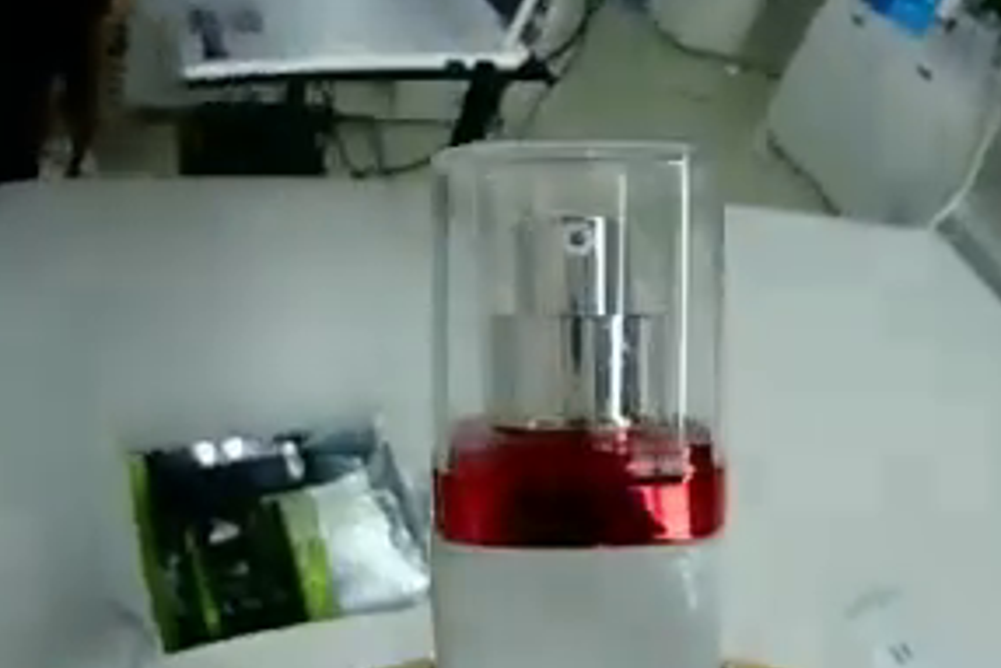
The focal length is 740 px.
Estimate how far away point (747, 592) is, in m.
0.437
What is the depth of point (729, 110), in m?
3.114
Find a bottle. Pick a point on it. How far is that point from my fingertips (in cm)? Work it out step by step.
Where the fingertips would meet: pixel (648, 649), depth ≈ 12.8 cm
Bottle: pixel (579, 264), depth ≈ 8.6 cm
Ahead = object depth − fingertip depth = 8.6 − 12.8 = -4.2 cm
Right of the fingertips ≈ -1.2 cm
Down from the fingertips ≈ -6.5 cm
Straight-line distance = √(ahead² + right² + down²) = √((-4.2)² + (-1.2)² + (-6.5)²) = 7.8 cm
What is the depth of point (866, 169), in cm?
254.9
